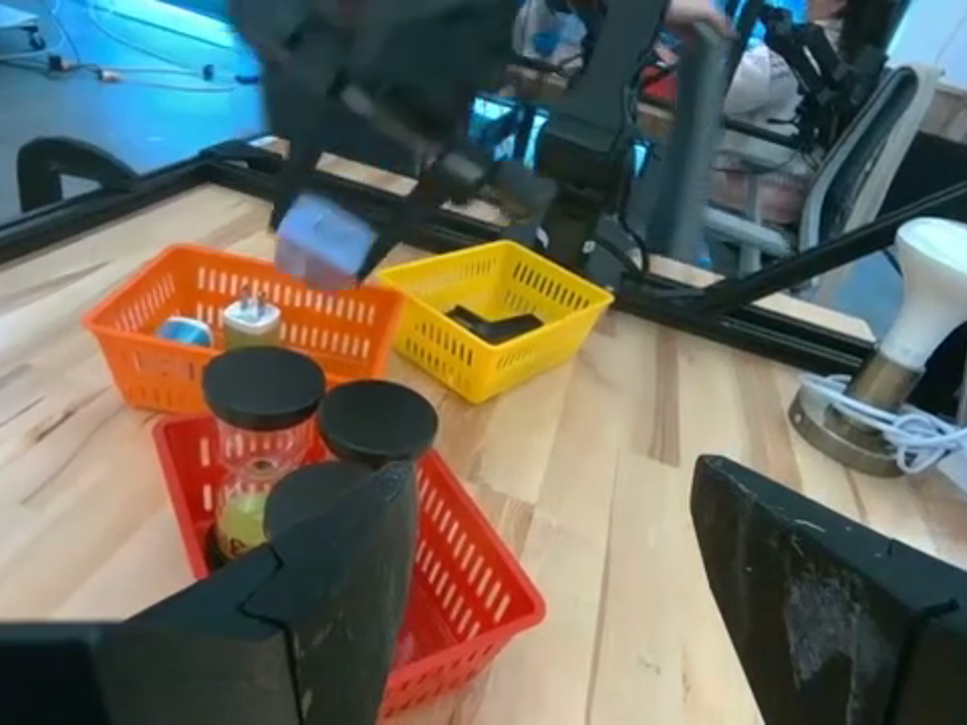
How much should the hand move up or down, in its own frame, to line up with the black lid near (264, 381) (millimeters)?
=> For the arm to point straight at the black lid near (264, 381), its up/down shift in the gripper's own frame is 35 mm down.
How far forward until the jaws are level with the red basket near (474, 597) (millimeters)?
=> That'd be 130 mm.
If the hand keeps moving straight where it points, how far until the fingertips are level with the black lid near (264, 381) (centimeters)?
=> I'd say 13.6 cm.
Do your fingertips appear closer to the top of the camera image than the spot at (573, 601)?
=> Yes.
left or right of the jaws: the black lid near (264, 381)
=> Easy: left.
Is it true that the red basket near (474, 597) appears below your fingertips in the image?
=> Yes.
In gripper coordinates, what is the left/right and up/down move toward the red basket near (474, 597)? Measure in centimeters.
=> It's 2.3 cm to the left and 13.0 cm down.
